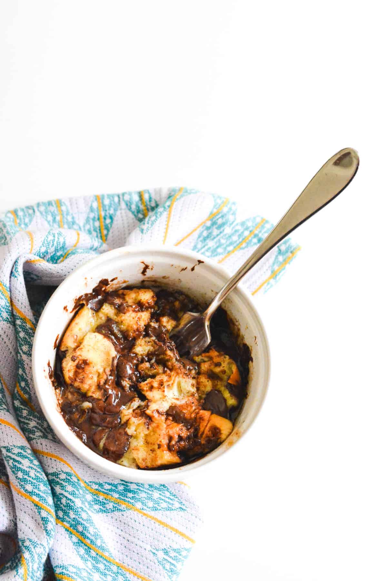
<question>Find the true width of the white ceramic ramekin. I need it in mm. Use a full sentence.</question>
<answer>The width of the white ceramic ramekin is 108 millimeters.</answer>
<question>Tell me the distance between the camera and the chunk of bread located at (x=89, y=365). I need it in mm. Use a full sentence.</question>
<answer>The chunk of bread located at (x=89, y=365) is at a depth of 337 millimeters.</answer>
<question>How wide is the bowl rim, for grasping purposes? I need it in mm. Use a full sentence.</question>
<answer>The bowl rim has a width of 101 millimeters.</answer>
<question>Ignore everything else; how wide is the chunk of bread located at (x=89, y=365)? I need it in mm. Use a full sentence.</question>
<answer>The width across the chunk of bread located at (x=89, y=365) works out to 27 millimeters.</answer>
